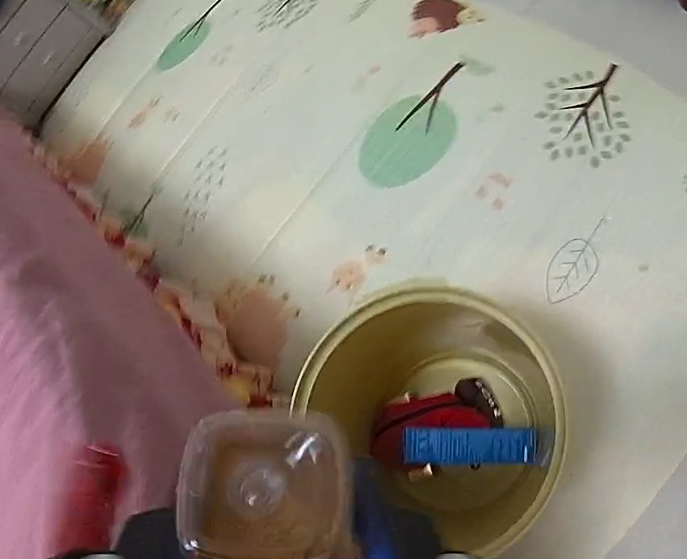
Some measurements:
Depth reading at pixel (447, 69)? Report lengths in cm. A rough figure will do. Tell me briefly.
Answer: Pixel (447, 69) is at a depth of 88cm.
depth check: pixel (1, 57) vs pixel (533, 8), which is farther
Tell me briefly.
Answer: For pixel (1, 57) versus pixel (533, 8), the deeper object is pixel (1, 57).
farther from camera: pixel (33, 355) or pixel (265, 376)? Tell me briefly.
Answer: Between pixel (265, 376) and pixel (33, 355), the one that lies farther from the camera is pixel (265, 376).
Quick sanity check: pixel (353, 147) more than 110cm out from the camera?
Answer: No.
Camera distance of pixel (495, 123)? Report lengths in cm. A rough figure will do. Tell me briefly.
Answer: Pixel (495, 123) appears at a camera distance of 81cm.
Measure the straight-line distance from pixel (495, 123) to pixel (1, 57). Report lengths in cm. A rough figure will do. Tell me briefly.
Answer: The actual distance between pixel (495, 123) and pixel (1, 57) is close to 139cm.
